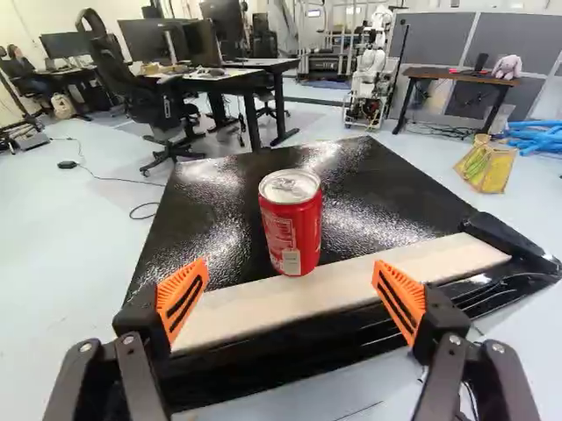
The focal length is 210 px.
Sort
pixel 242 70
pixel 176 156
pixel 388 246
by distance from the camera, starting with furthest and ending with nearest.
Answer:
pixel 176 156 → pixel 242 70 → pixel 388 246

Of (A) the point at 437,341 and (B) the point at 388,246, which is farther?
(B) the point at 388,246

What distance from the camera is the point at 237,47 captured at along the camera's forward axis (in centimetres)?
196.9

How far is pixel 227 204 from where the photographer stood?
346 millimetres

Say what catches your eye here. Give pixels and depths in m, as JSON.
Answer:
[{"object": "pale strip", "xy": [255, 305], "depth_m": 0.212}, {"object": "red soda can", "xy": [291, 224], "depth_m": 0.177}, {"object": "dark fitting", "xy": [500, 233], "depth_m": 0.248}]

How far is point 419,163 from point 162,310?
8.011 feet

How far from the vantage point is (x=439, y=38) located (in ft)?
7.580

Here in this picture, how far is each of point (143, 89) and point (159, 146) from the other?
46.98 inches

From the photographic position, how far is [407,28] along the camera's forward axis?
228.0cm

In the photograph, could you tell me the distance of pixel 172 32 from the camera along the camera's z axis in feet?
6.410

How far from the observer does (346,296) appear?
21.4 centimetres

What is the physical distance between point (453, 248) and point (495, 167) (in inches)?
76.82

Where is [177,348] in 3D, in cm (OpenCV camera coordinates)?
(-10.1, 11.5, 18.8)

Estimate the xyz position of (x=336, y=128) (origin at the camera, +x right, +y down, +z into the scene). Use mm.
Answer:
(643, -1255, 2835)

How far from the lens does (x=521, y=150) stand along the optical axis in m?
2.140

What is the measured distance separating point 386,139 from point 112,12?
5736 millimetres

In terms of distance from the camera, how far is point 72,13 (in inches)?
136.76

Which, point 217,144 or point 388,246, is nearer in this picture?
point 388,246
